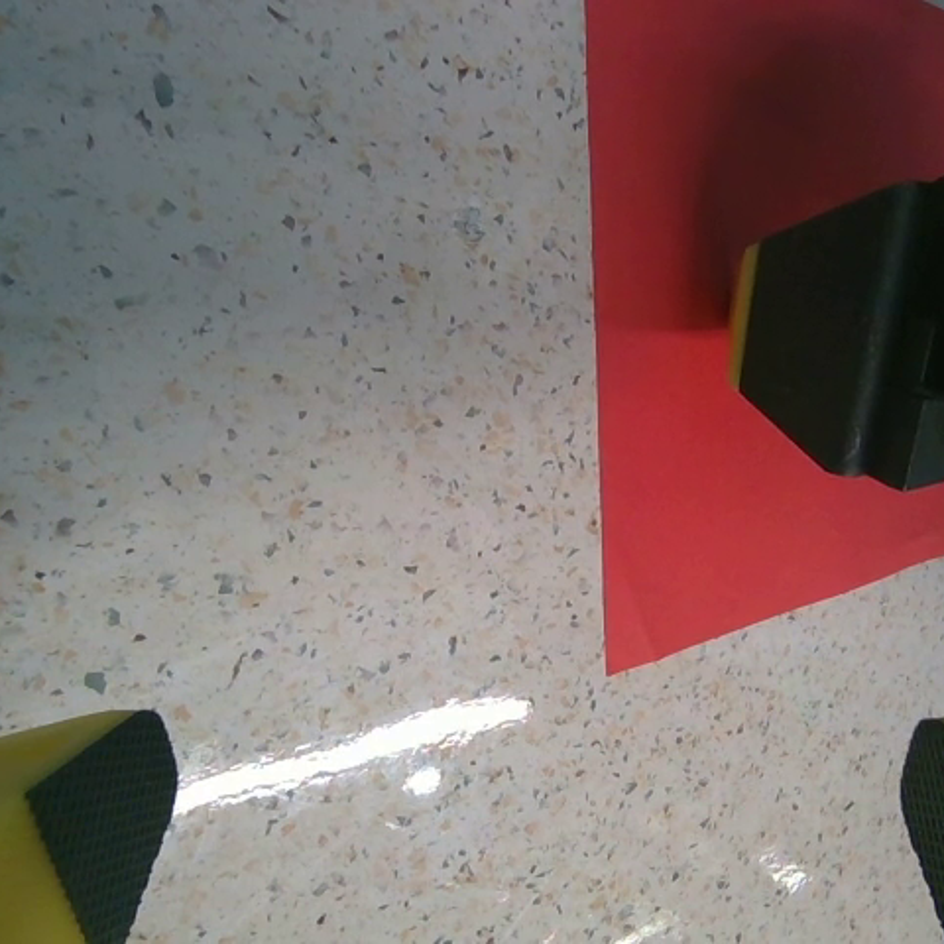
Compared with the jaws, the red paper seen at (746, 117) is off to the right.
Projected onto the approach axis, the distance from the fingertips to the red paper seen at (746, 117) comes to 169 mm.
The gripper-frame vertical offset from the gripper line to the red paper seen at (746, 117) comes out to 64 mm up.
